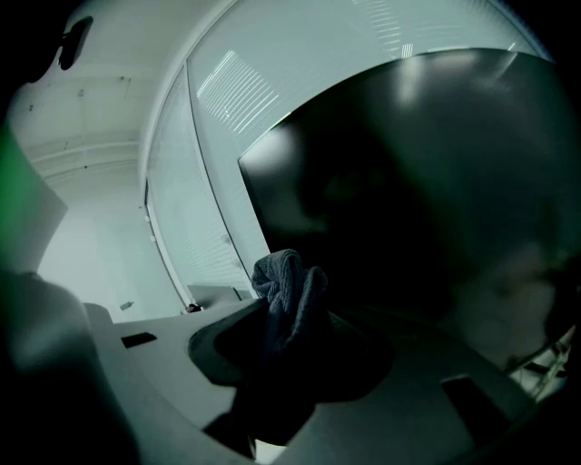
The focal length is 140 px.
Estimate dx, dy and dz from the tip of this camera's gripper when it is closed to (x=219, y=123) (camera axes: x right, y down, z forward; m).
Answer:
(-0.236, -0.420, 0.255)

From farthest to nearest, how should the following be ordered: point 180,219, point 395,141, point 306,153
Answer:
point 180,219, point 306,153, point 395,141

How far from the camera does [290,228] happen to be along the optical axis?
0.109 meters

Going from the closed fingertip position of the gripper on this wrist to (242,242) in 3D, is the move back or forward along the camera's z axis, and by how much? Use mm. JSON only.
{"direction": "forward", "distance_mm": 339}

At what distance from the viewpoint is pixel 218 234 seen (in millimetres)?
496

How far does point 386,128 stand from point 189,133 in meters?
0.751

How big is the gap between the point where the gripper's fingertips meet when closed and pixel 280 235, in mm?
50

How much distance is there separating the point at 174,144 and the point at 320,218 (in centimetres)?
95.4

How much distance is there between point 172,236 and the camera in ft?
2.960

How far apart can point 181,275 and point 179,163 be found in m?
1.045

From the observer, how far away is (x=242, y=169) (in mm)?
119

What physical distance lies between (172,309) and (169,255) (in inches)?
40.45

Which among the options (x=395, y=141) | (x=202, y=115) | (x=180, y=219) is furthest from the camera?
(x=180, y=219)

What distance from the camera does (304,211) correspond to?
0.327 ft

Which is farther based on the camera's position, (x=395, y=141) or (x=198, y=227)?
(x=198, y=227)

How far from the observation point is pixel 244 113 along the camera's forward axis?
0.308 metres

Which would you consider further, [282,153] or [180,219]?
[180,219]

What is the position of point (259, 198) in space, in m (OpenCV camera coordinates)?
(-0.028, -0.029, 0.117)

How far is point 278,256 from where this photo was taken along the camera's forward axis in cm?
9.5

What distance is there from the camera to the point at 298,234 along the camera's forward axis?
0.351 feet

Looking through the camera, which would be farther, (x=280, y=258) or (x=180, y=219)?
(x=180, y=219)

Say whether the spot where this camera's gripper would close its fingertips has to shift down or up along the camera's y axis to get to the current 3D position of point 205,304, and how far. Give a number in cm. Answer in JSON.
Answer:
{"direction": "down", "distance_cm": 46.1}

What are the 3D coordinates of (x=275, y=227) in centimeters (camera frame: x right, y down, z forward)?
(-1.3, -0.3, 11.5)

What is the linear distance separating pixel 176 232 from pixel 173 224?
0.207ft

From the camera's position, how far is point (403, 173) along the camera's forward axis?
2.48 inches

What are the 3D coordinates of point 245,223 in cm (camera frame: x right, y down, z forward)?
(-14.3, -2.2, 41.8)

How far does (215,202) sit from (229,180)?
106 mm
